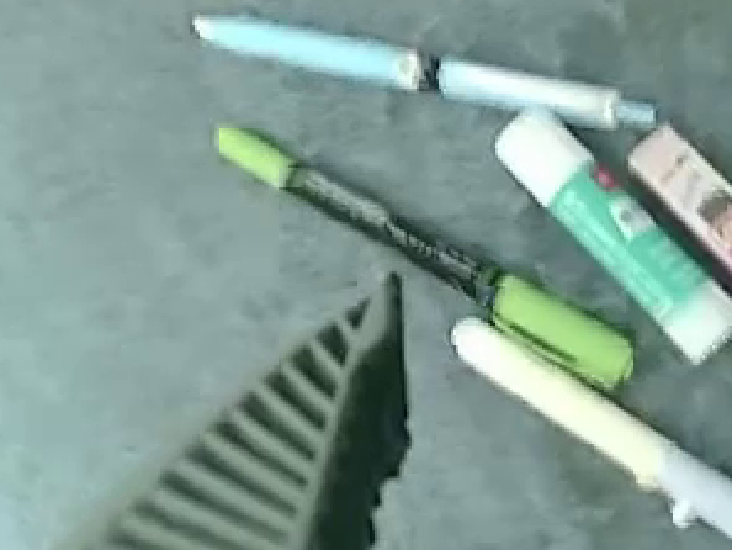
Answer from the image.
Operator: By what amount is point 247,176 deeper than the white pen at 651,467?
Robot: About 2.0 inches further away.
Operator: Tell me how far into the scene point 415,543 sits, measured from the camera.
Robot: About 12.4 inches from the camera.
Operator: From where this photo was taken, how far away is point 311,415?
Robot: 4.3 inches, roughly.
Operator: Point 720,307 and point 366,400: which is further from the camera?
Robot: Point 720,307 is the more distant one.
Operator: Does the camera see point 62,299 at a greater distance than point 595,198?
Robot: yes
